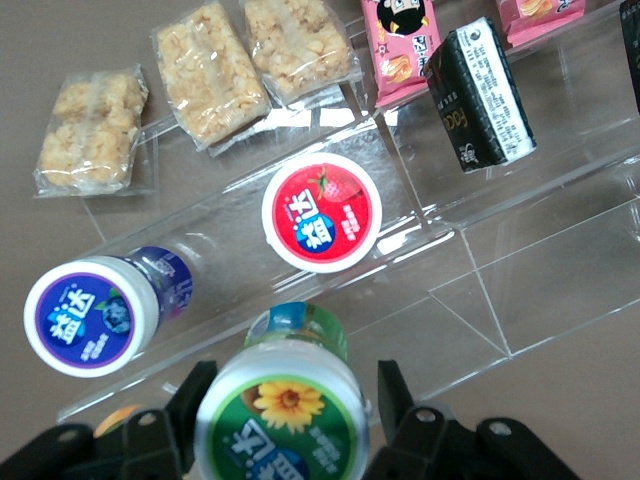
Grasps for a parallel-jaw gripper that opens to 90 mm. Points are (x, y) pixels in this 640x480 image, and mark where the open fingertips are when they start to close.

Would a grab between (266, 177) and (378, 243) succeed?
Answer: Yes

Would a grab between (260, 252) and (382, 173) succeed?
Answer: Yes

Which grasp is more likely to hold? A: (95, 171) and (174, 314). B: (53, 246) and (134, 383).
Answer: B

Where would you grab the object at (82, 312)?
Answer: [[83, 240], [151, 367]]

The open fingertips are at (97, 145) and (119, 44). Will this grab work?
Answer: No

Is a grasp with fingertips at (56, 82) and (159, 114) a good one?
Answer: Yes

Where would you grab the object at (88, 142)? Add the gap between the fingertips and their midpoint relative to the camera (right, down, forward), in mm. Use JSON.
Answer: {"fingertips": [[50, 106], [152, 145]], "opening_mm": 89, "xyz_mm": [-183, -94, 314]}

